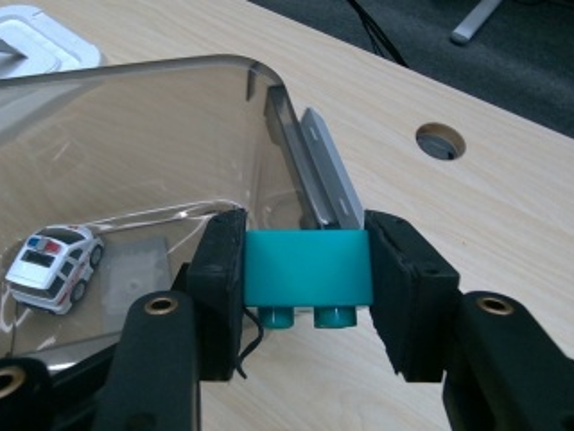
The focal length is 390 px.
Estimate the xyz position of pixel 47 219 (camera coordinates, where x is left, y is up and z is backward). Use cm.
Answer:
(19.3, -0.4, -30.5)

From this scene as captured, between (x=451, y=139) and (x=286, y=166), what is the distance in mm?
265

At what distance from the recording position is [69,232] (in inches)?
10.76

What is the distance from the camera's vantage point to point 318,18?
1.566 metres

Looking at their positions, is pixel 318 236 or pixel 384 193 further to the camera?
pixel 384 193

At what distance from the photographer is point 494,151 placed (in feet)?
1.282

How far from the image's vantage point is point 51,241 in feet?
0.832

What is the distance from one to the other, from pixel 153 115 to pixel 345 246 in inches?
7.84

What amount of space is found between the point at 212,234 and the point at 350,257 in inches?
1.32

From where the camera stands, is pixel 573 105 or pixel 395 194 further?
pixel 573 105

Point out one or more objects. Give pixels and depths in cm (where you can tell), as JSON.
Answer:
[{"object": "grey latch handle", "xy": [329, 169]}, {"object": "toy police car", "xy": [56, 264], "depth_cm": 24.8}, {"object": "teal brick", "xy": [305, 266], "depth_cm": 9.4}]

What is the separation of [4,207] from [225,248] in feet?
0.937

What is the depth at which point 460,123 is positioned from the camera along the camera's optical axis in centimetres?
40.8

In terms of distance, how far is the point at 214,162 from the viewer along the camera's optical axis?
300mm

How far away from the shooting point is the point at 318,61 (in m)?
0.443

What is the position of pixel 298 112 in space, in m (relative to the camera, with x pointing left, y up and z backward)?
(-0.012, 0.106, -0.399)

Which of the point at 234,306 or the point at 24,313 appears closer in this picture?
the point at 234,306

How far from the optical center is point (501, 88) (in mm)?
1427
